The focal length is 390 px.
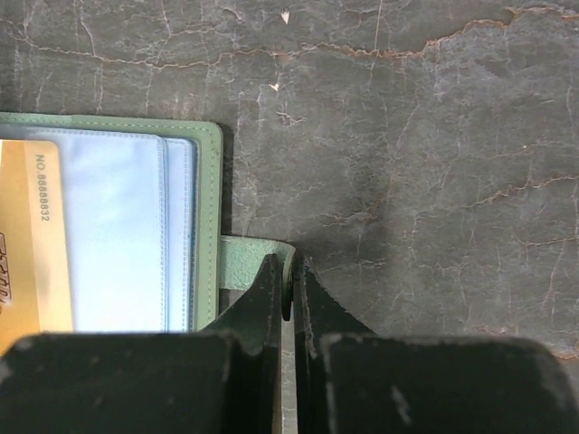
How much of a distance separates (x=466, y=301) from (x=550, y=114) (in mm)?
74

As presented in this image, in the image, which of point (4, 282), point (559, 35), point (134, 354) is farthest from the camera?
point (4, 282)

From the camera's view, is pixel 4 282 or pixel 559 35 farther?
pixel 4 282

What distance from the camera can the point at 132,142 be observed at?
14.4cm

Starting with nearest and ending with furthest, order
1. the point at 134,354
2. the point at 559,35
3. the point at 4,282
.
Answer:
the point at 134,354 < the point at 559,35 < the point at 4,282

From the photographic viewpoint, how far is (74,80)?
149 millimetres

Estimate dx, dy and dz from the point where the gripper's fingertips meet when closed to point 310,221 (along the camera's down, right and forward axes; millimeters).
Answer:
(-15, 8, 1)

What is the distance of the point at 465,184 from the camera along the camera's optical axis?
0.142 metres

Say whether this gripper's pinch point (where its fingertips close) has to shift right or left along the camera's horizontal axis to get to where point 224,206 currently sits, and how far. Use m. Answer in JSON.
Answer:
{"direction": "left", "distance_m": 0.025}

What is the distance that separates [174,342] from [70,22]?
0.156 m

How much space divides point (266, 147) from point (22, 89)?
98mm

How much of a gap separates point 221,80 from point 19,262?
10.4 centimetres

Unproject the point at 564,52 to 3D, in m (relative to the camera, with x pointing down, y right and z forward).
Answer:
(-0.056, 0.094, 0.131)

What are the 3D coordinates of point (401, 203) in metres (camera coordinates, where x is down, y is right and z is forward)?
(-0.005, 0.042, 0.145)

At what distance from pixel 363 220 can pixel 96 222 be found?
0.102 metres

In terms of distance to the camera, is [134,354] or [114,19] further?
[114,19]

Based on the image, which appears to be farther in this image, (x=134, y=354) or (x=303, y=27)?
(x=303, y=27)

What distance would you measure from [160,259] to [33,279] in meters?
0.051

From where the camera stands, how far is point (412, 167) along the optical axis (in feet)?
0.468

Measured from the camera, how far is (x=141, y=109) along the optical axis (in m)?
0.149

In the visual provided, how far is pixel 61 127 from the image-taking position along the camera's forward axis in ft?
0.497

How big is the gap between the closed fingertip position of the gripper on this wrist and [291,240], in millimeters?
9

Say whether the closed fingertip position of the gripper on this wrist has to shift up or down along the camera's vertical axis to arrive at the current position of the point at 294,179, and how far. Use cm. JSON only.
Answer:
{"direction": "up", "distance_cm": 3.1}

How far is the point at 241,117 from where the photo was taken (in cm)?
14.6

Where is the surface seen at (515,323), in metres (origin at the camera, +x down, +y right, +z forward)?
(0.041, 0.088, 0.150)

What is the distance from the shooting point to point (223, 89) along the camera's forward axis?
0.473 ft

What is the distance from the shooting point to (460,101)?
0.449 feet
